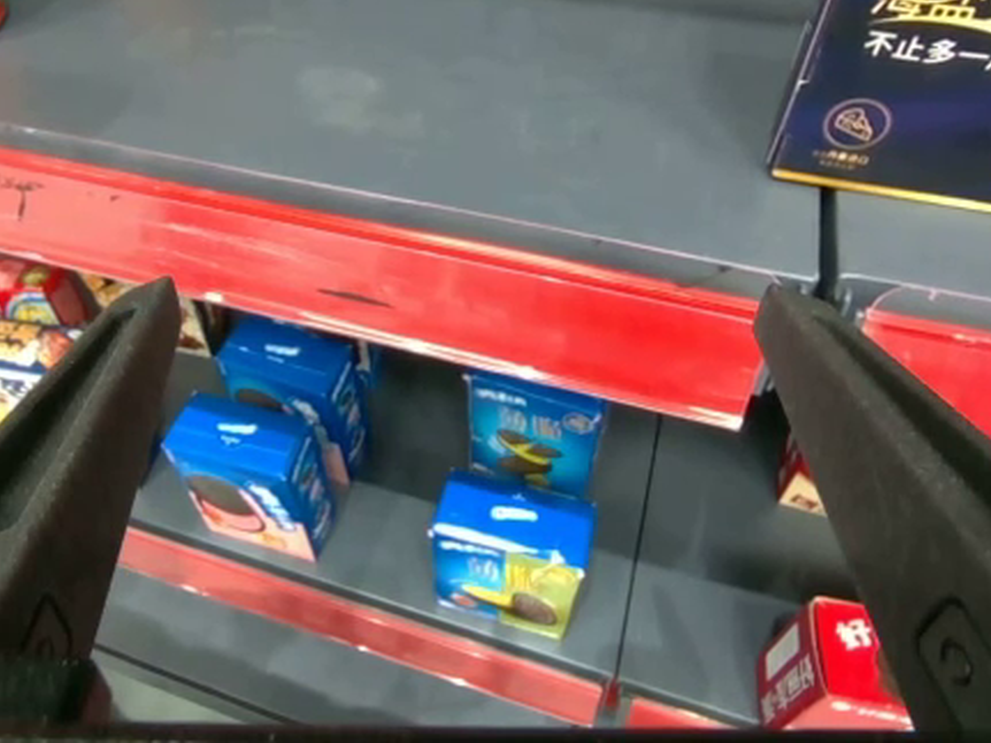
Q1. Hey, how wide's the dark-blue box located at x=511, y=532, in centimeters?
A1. 10.4 cm

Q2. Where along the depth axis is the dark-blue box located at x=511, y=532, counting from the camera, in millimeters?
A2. 495 mm

